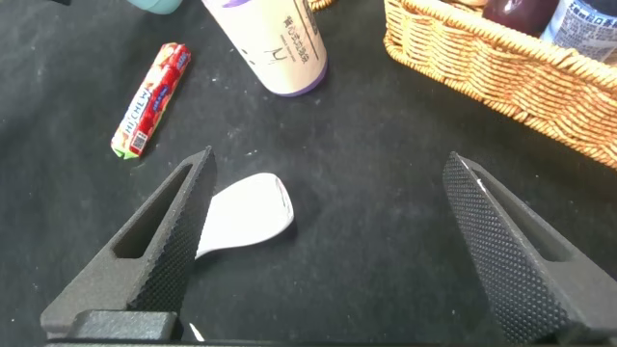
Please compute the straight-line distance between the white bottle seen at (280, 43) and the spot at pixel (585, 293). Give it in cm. 21.4
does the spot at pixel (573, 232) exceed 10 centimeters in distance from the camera yes
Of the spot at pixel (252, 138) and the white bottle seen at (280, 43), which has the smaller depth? white bottle seen at (280, 43)
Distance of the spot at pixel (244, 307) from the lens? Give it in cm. 22.9
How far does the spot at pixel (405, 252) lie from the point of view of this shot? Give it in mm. 208
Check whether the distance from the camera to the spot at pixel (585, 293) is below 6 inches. yes
